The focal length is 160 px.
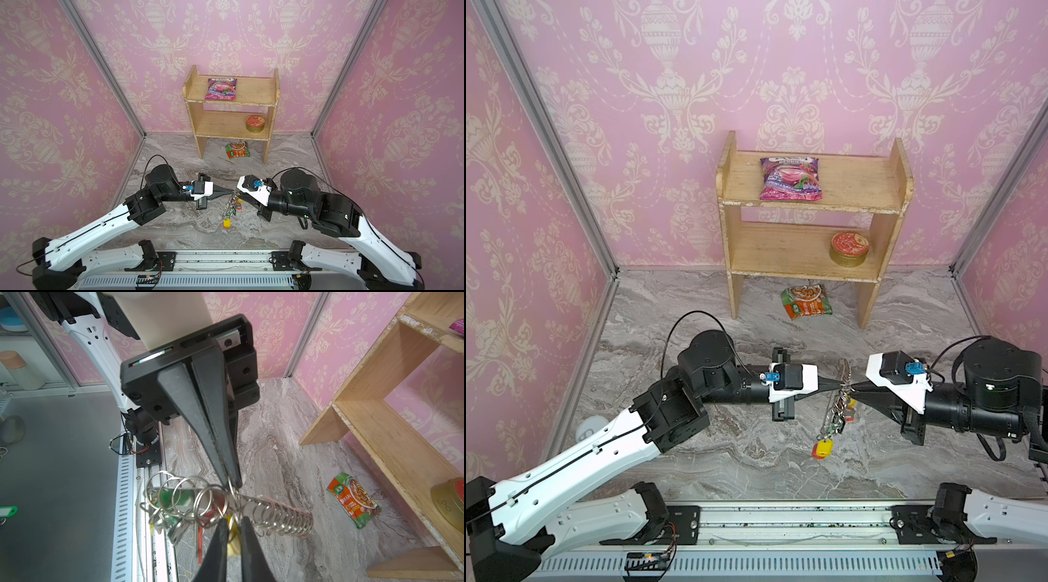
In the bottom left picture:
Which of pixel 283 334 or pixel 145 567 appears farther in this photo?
pixel 283 334

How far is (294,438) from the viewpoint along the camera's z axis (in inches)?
26.08

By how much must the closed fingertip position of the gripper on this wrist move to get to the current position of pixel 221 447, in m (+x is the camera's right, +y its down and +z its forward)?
(-0.006, -0.043, 0.000)

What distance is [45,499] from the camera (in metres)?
0.406

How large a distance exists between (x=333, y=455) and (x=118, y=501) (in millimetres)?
733

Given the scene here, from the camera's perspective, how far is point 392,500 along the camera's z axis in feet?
1.855

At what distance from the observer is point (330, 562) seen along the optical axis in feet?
1.401

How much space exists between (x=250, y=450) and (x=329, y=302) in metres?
0.684

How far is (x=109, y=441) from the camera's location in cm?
52.4

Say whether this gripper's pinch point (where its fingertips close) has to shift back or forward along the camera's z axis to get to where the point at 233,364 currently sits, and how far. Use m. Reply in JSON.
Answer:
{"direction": "forward", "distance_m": 0.036}

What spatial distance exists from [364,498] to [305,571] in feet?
0.986

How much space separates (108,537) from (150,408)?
42.0 cm

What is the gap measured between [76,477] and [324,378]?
99.1 centimetres

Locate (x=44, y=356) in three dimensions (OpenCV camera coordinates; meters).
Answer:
(-0.650, -0.250, 0.561)

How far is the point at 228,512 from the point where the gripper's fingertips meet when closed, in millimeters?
7

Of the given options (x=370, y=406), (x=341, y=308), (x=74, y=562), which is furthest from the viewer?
(x=341, y=308)

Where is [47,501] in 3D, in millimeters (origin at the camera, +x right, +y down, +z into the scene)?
(-464, 157, 405)

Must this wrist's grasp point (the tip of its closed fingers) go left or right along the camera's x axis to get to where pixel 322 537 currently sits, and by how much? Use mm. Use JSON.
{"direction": "right", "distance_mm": 254}

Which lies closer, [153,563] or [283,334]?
[153,563]

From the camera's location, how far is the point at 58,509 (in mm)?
398

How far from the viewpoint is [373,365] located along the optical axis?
1.315 feet

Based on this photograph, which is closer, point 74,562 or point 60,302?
point 60,302

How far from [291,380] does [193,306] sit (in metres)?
0.904

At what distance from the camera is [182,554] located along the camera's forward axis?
389 mm

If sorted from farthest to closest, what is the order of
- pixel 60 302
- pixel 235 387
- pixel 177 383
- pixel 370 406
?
pixel 370 406, pixel 60 302, pixel 235 387, pixel 177 383

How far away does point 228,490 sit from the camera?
94 millimetres

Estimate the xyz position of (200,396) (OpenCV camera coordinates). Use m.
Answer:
(-0.021, -0.023, 0.107)
